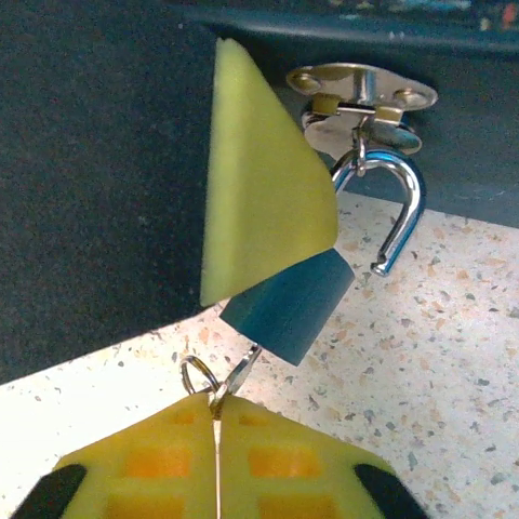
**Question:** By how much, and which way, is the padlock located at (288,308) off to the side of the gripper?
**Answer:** 1.4 centimeters to the right

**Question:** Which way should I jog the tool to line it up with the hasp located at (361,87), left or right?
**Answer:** Right

